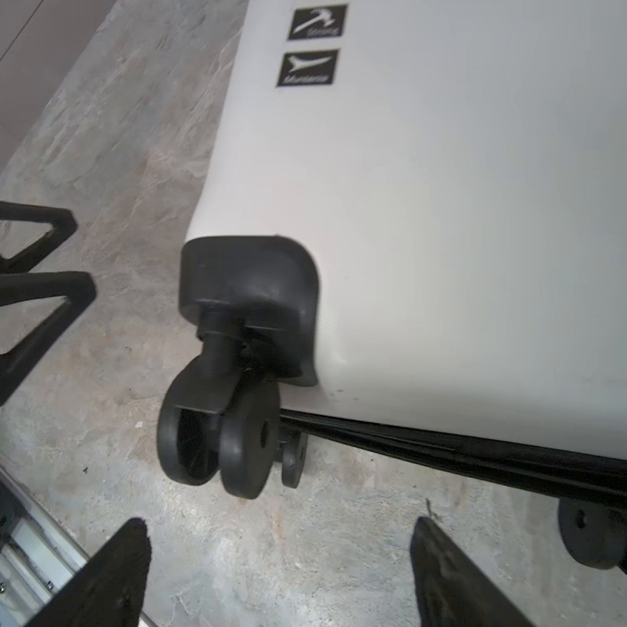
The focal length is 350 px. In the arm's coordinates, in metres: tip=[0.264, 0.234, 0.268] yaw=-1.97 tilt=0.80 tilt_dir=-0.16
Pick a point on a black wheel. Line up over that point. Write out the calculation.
Black wheel: pixel (248, 427)
Spot straight below the gripper: (331, 478)
Offset right in the picture ≈ -0.021 m
Offset up in the picture ≈ 0.031 m
Picture right, in the arm's axes = (cos(yaw), sin(yaw)) = (cos(-1.97), sin(-1.97)) = (-0.389, -0.921)
Picture up, in the arm's axes = (-sin(yaw), cos(yaw)) = (0.921, -0.389)
Move = offset right × picture right + offset up × picture up = -0.021 × (-0.389, -0.921) + 0.031 × (0.921, -0.389) = (0.037, 0.007) m
Target = tip + move = (0.264, 0.234) + (0.037, 0.007) = (0.301, 0.241) m
Distance to move = √(0.037² + 0.007²) = 0.038 m
Lined up already (within 0.02 m)? 0.038 ≥ 0.02, so no
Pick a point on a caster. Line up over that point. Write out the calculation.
Caster: pixel (611, 538)
Spot straight below the gripper: (331, 478)
Offset right in the picture ≈ 0.187 m
Offset up in the picture ≈ -0.031 m
Picture right, in the arm's axes = (cos(yaw), sin(yaw)) = (cos(-1.97), sin(-1.97)) = (-0.389, -0.921)
Picture up, in the arm's axes = (-sin(yaw), cos(yaw)) = (0.921, -0.389)
Move = offset right × picture right + offset up × picture up = 0.187 × (-0.389, -0.921) + (-0.031) × (0.921, -0.389) = (-0.101, -0.160) m
Target = tip + move = (0.264, 0.234) + (-0.101, -0.160) = (0.163, 0.074) m
Distance to move = √((-0.101)² + (-0.160)²) = 0.189 m
Lined up already (within 0.02 m)? 0.189 ≥ 0.02, so no
